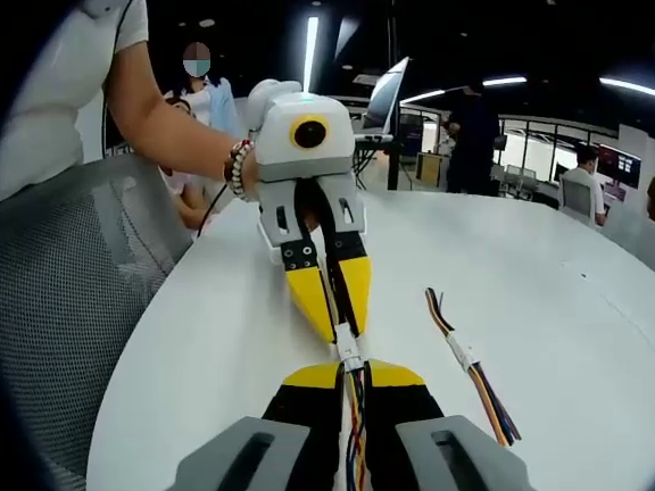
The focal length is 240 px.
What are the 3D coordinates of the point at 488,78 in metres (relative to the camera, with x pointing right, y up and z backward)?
(2.932, 3.268, -2.963)

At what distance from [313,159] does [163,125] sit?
25.8 centimetres

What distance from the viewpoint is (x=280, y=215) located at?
17.2 centimetres

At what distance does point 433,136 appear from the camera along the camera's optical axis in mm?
5170

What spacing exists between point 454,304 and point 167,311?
0.27 meters

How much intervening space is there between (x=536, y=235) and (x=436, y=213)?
0.24 metres

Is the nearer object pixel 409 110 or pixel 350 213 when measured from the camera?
pixel 350 213

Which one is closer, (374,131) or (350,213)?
(350,213)

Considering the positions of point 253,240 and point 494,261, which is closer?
point 494,261

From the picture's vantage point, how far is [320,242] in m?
0.32

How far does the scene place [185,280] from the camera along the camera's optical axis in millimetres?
238

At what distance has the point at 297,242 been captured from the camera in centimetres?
15.7

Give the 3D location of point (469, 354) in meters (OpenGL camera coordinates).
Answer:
(0.098, -0.076, -0.135)

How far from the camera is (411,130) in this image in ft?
16.52

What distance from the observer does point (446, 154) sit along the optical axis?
4.57 metres

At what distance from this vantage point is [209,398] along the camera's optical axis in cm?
11.4

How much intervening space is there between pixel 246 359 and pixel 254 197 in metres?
0.16
